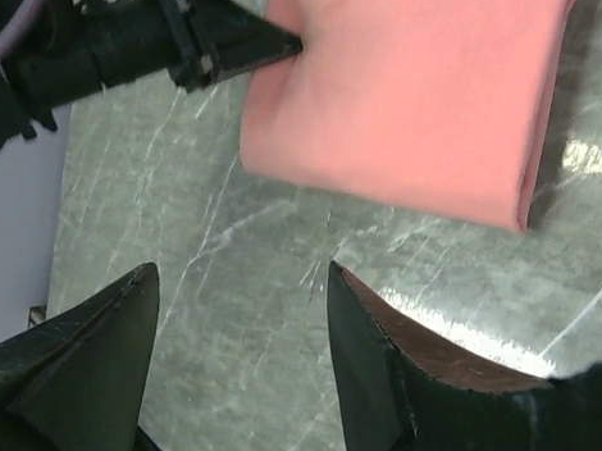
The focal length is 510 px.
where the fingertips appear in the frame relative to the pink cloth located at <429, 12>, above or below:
below
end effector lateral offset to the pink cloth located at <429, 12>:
right 11.0 cm
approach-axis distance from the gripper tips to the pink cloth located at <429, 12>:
21.6 cm
